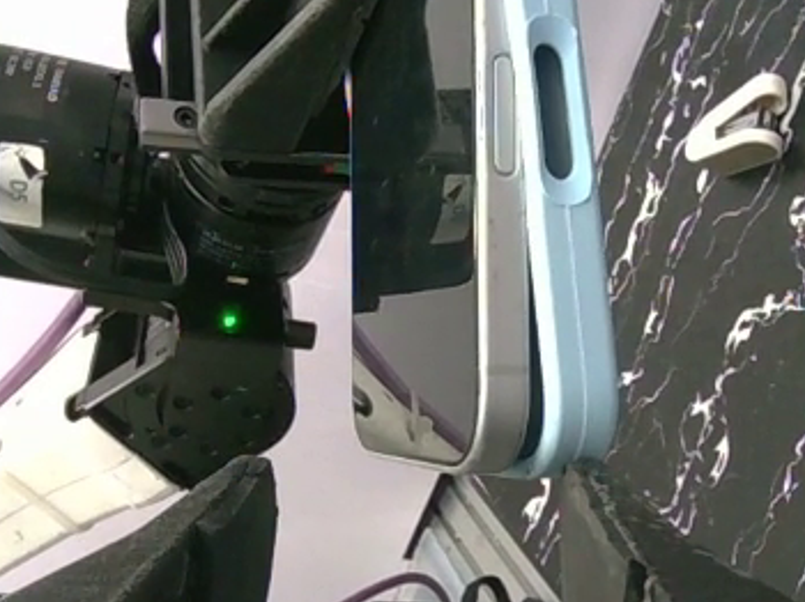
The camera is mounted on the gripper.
Looking at the white clip located at (737, 143), how wide is it? Reply in plain English.
Edge to edge, the white clip located at (737, 143) spans 2.3 inches.
Which is farther out, the phone located at (445, 352) or the white clip located at (737, 143)? Reply in plain English.
Checking the phone located at (445, 352) against the white clip located at (737, 143), the farther from the camera turns out to be the white clip.
Distance between the phone located at (445, 352) and the white clip located at (737, 143) please
Reply in plain English.
As the crow flies, the phone located at (445, 352) to the white clip located at (737, 143) is 18.5 inches.
